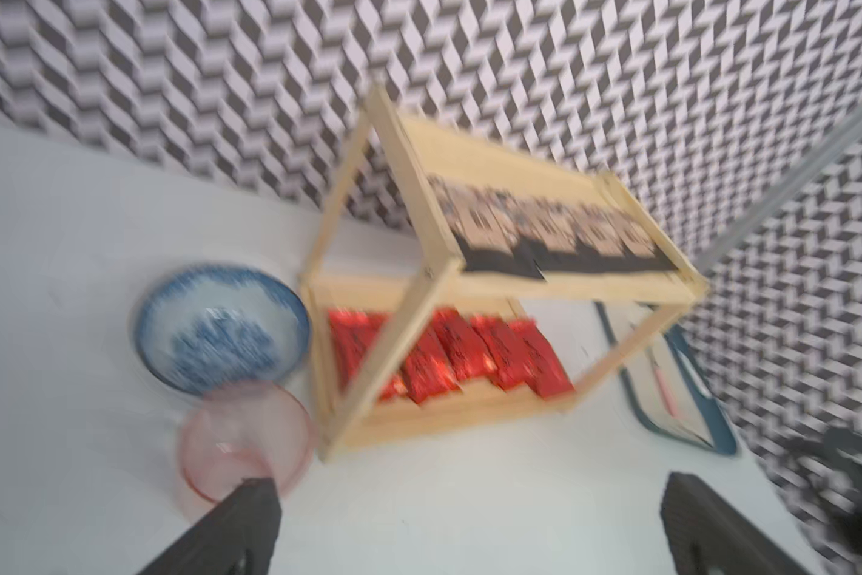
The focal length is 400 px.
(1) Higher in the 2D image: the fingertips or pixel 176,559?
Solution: the fingertips
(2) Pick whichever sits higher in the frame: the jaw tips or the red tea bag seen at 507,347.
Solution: the red tea bag seen at 507,347
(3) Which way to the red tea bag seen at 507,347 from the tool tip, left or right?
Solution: right
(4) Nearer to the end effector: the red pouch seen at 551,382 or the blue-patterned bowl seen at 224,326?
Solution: the blue-patterned bowl
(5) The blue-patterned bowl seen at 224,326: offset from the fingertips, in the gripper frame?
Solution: left 19.7 centimeters, down 12.4 centimeters, forward 22.8 centimeters
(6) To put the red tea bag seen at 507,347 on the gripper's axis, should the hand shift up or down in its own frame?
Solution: down
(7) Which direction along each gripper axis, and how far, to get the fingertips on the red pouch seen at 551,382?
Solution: right 12.1 centimeters, down 25.8 centimeters, forward 31.0 centimeters
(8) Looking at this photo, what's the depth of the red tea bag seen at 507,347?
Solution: about 48.4 centimeters
